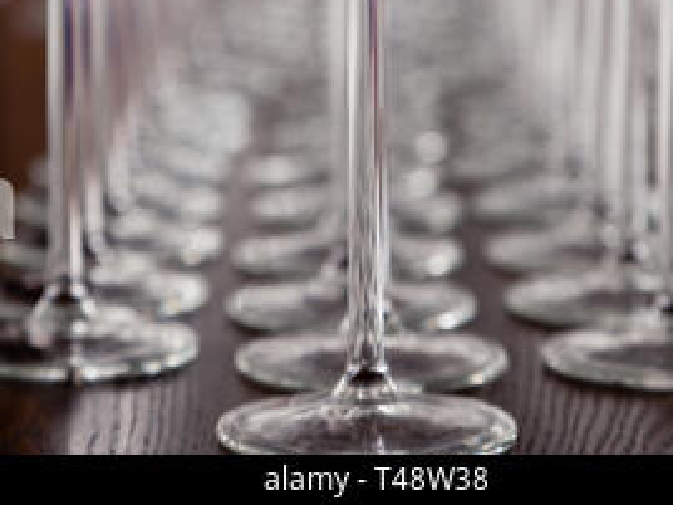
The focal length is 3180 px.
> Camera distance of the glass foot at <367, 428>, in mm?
Approximately 725 mm.
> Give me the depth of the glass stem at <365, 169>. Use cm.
It's 73.8 cm away.
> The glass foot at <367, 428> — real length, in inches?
Approximately 2.7 in.
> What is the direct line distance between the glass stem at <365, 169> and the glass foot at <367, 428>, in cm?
Around 5.9 cm, point to point.
